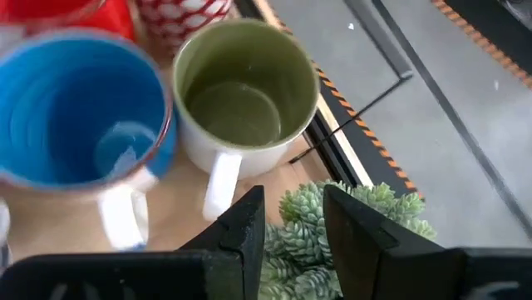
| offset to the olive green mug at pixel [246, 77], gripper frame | 3.1cm left, 3.4cm up, 13.5cm forward |
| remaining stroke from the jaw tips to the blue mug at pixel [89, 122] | 8.6cm |
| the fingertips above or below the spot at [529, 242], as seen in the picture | above |
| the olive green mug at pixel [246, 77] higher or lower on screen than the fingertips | higher |
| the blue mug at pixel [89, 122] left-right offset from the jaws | 13.7cm left |
